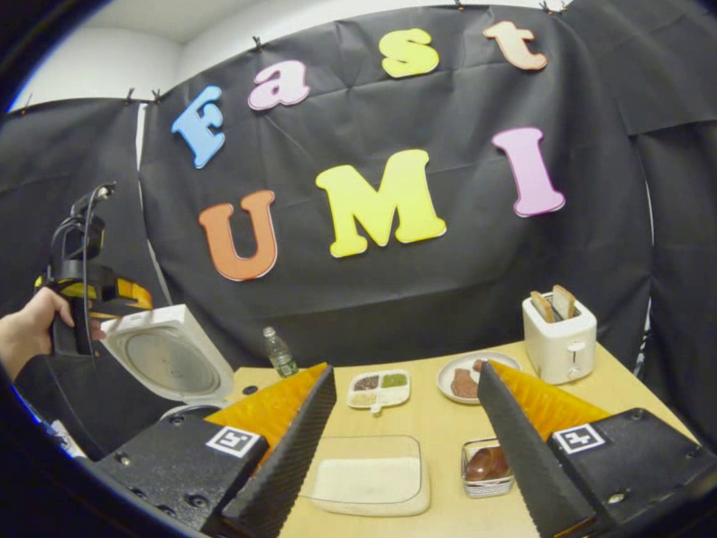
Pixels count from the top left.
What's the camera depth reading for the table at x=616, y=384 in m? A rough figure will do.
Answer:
0.36 m
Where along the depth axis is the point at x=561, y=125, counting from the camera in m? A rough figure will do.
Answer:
0.64 m
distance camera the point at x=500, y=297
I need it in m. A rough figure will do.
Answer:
0.78 m
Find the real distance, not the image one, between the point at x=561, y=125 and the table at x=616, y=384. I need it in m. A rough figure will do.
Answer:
0.86 m
